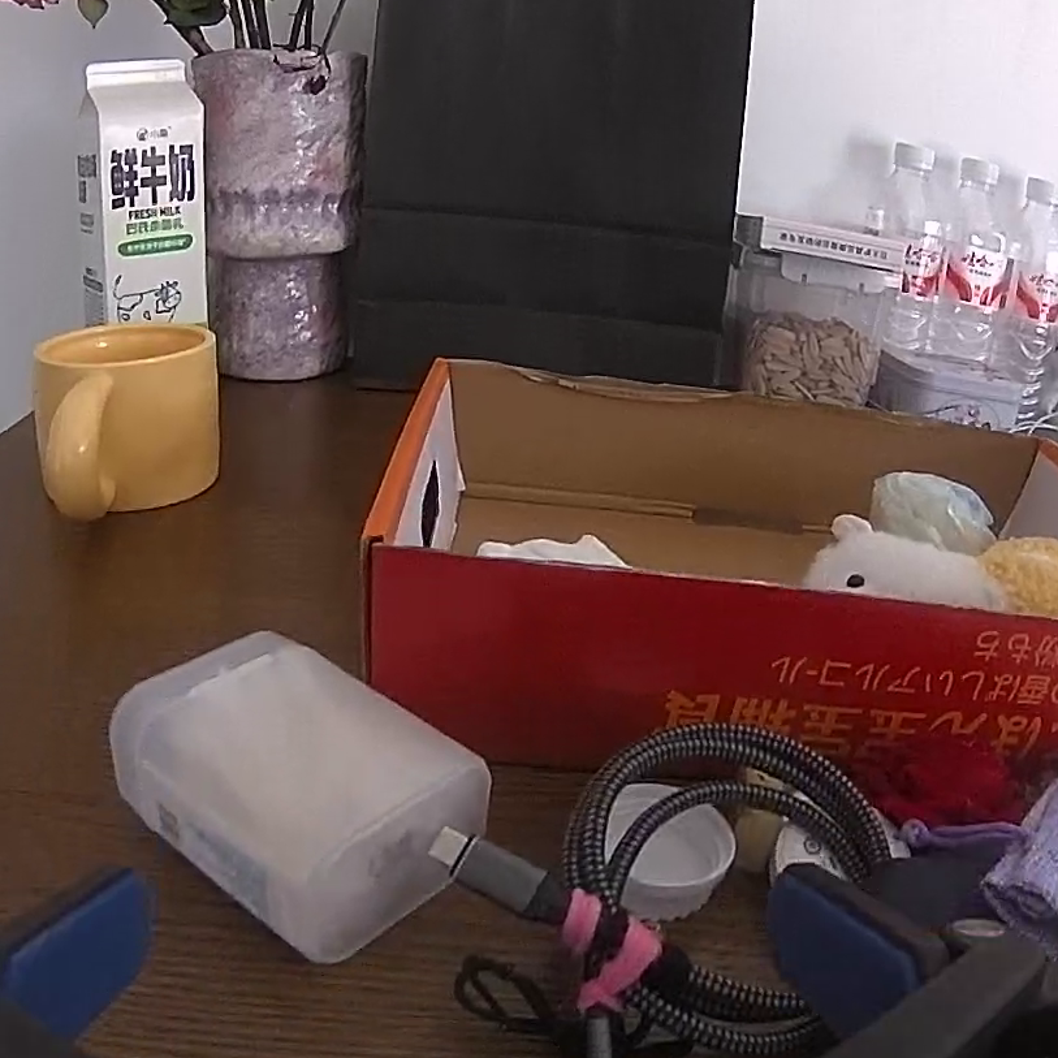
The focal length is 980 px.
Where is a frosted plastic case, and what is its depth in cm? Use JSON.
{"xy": [296, 794], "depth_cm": 22.0}
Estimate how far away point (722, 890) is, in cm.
25.2
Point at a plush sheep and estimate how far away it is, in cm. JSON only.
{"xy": [935, 570], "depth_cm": 32.9}
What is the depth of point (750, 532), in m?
0.476
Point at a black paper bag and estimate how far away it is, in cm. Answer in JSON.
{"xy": [549, 167], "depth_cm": 59.3}
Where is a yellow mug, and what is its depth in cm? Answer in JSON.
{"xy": [129, 417], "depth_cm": 42.8}
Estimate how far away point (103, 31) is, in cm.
63.9
